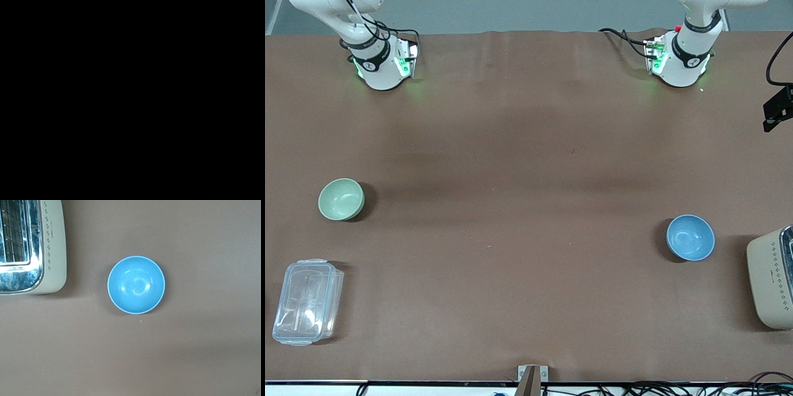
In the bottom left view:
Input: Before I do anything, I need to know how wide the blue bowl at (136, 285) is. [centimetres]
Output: 13.9 centimetres
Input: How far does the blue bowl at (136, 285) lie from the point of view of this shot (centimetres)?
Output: 58.2 centimetres
